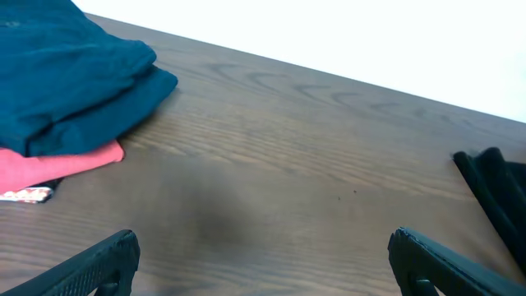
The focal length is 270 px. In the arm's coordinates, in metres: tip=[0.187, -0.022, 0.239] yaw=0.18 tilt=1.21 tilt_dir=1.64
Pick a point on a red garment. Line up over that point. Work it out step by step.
Red garment: pixel (24, 195)
Going straight down, the gripper lands: below the picture
Offset right in the picture ≈ -0.220 m
Offset up in the picture ≈ 0.126 m
Picture right, in the arm's axes = (cos(yaw), sin(yaw)) = (cos(0.18), sin(0.18)) = (0.984, 0.179)
Picture up, in the arm's axes = (-sin(yaw), cos(yaw)) = (-0.179, 0.984)
Move = offset right * picture right + offset up * picture up = -0.220 * (0.984, 0.179) + 0.126 * (-0.179, 0.984) = (-0.239, 0.085) m
New position = tip + move = (0.187, -0.022) + (-0.239, 0.085) = (-0.052, 0.063) m
Distance to move = sqrt((-0.239)^2 + 0.085^2) = 0.254 m
Lined up to begin with (within 0.02 m)? 0.254 >= 0.02, so no
